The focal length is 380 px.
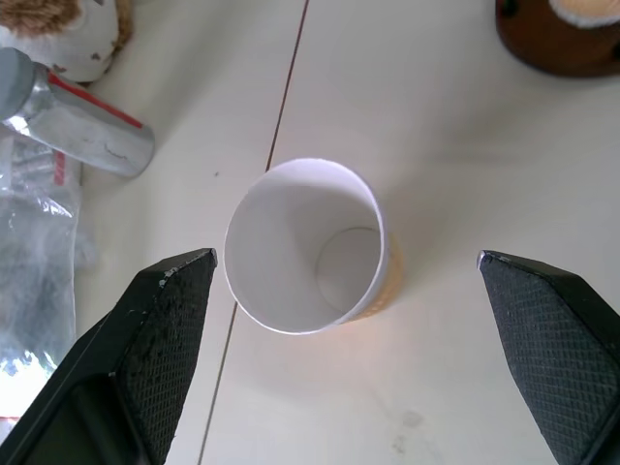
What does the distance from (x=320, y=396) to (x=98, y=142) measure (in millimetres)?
221

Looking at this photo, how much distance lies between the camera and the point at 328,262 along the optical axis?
0.749ft

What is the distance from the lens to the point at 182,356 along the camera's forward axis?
76mm

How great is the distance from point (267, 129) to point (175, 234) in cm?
10.1

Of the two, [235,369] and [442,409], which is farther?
[235,369]

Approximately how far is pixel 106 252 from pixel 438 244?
251mm

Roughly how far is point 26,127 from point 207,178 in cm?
11.1

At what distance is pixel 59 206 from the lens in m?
0.268

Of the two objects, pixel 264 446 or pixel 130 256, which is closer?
pixel 264 446

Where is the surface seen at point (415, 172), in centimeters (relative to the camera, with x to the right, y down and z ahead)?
(6.0, -3.5, 21.7)

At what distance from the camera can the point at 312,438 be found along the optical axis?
212mm

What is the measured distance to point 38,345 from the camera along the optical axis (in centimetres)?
25.5

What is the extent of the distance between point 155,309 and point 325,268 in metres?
0.167

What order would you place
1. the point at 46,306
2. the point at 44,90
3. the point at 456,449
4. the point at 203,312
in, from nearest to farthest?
the point at 203,312
the point at 456,449
the point at 44,90
the point at 46,306

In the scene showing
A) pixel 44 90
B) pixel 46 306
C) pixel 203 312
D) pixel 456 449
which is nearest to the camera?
pixel 203 312

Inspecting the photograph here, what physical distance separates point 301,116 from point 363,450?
205 mm

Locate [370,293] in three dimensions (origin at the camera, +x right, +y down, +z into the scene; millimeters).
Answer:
(21, 21, 135)

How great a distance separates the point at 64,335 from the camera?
25.8 centimetres

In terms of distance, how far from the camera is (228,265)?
15.7 cm

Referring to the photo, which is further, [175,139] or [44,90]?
[175,139]

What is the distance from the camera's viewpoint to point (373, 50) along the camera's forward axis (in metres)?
0.247

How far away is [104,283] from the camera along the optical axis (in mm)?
296

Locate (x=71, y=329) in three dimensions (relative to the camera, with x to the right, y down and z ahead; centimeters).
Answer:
(-16.5, 6.6, 26.0)
